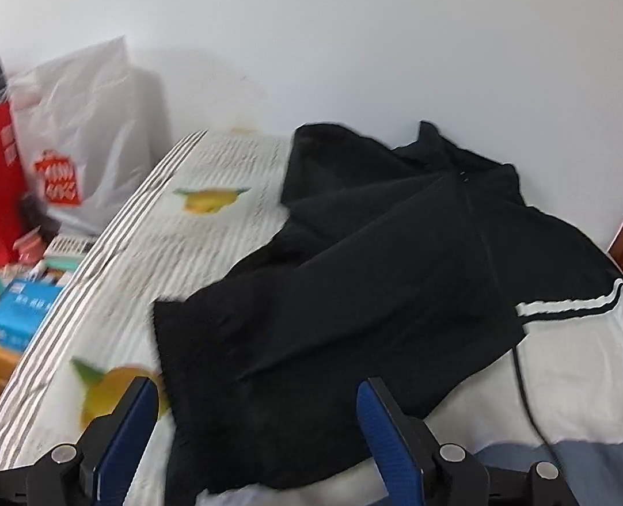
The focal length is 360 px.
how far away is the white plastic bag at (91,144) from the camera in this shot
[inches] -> about 17.2 inches
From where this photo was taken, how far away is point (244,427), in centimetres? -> about 17.8 centimetres
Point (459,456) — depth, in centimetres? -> about 7.0 centimetres
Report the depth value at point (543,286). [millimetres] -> about 398 millimetres
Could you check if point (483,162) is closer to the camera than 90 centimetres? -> yep
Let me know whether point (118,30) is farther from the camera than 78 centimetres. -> nope
